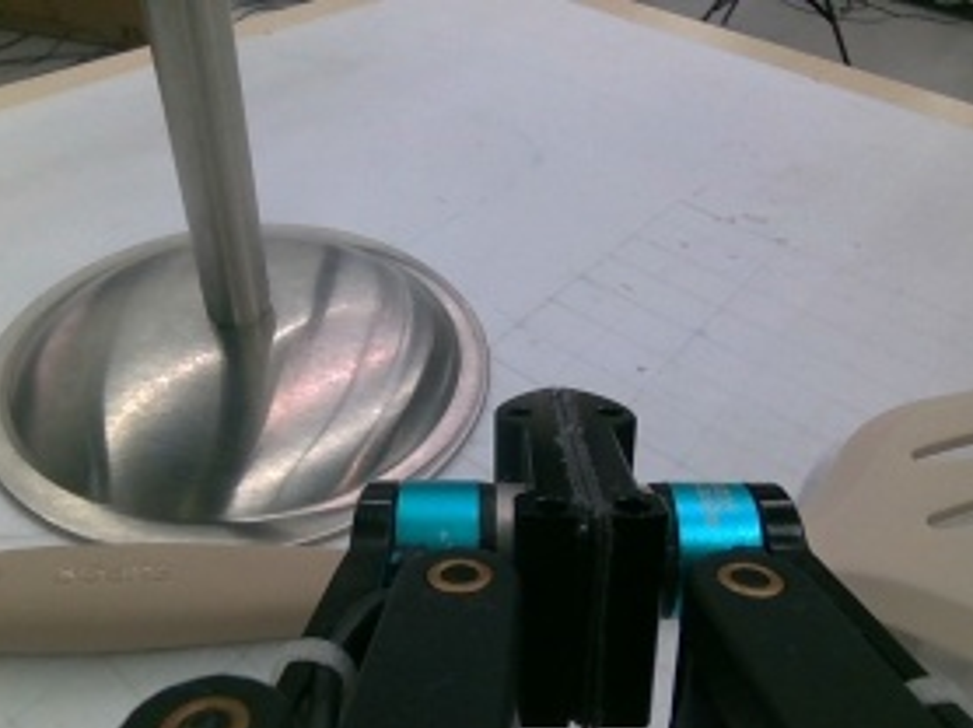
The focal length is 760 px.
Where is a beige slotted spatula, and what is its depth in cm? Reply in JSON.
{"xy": [932, 561], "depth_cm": 17.3}
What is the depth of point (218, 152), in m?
0.18
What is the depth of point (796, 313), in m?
0.28
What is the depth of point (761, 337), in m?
0.26
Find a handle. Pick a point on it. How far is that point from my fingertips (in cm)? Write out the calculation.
Where the fingertips would meet: pixel (548, 470), depth ≈ 11.4 cm
Handle: pixel (71, 600), depth ≈ 15.6 cm
Forward = object depth - fingertip depth = 15.6 - 11.4 = 4.2 cm
Right of the fingertips ≈ -9.5 cm
Down from the fingertips ≈ 3.0 cm
Straight-line distance = sqrt(forward^2 + right^2 + down^2) = sqrt(4.2^2 + (-9.5)^2 + 3.0^2) = 10.8 cm
